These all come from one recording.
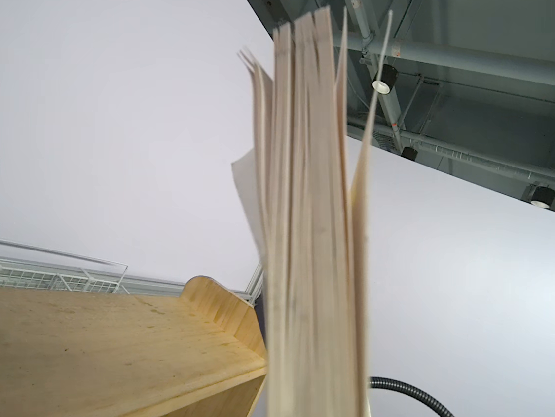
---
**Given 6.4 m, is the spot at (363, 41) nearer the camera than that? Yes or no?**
Yes

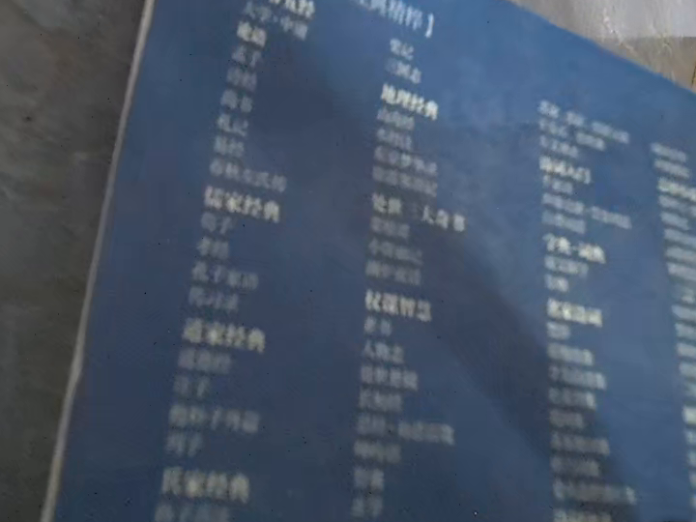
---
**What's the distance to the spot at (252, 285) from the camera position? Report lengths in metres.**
0.094

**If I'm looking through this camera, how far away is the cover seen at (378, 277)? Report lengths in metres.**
0.103

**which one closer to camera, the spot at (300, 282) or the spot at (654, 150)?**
spot at (300, 282)

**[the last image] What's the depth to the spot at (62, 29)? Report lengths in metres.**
0.092

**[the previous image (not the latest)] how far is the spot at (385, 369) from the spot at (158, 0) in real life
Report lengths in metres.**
0.835

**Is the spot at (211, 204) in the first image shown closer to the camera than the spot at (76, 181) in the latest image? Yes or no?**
No

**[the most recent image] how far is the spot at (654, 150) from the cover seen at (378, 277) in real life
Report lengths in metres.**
0.072

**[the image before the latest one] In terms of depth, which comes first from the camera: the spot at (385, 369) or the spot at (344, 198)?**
spot at (344, 198)

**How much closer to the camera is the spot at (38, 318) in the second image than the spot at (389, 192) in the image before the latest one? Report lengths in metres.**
0.813

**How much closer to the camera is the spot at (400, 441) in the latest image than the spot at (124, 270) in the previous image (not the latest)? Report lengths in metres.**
0.537

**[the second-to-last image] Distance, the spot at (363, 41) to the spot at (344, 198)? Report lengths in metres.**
2.844

